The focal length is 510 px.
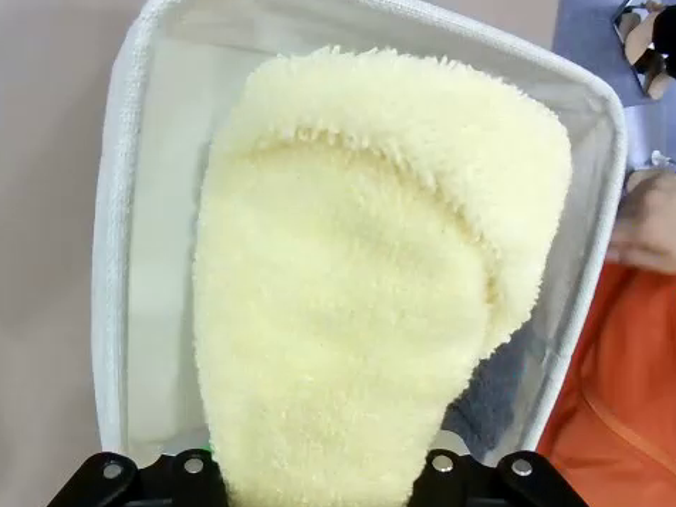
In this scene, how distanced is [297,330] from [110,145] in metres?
0.093

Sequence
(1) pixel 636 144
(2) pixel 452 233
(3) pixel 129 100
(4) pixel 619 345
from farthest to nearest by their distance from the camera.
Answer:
(1) pixel 636 144, (4) pixel 619 345, (3) pixel 129 100, (2) pixel 452 233

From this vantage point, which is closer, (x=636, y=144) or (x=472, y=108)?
(x=472, y=108)

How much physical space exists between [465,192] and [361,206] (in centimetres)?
1.7

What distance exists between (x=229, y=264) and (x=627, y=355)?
492 mm

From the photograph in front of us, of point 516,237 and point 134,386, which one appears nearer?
point 516,237

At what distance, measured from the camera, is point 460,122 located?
82 mm

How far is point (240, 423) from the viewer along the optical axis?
0.311 feet

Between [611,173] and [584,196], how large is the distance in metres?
0.020

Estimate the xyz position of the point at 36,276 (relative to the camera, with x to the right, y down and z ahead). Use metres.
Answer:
(-0.174, 0.012, 0.263)

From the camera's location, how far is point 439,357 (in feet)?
0.287

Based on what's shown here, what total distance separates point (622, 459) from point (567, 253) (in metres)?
0.328

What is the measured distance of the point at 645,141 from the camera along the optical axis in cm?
161.7

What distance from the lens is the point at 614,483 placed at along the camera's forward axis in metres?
0.438

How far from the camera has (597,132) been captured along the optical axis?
224mm

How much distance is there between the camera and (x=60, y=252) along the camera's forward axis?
0.869 feet

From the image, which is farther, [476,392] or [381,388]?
[476,392]

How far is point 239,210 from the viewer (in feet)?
0.307

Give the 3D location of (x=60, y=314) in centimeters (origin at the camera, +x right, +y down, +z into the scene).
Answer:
(-16.5, 3.5, 27.4)

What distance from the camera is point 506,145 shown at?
8.3 cm

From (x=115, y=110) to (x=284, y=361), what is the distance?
9.7cm

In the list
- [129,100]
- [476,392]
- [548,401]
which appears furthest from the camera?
[476,392]

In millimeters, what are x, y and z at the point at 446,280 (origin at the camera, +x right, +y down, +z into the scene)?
(18, 4, 82)
